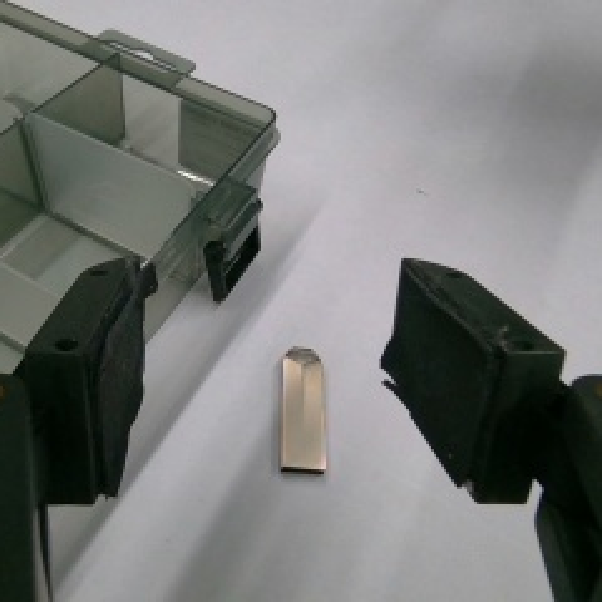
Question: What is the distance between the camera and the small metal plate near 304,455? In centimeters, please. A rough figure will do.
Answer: 15

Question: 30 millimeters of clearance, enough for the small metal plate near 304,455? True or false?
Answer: True.

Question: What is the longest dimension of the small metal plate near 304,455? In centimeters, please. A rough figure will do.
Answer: 4

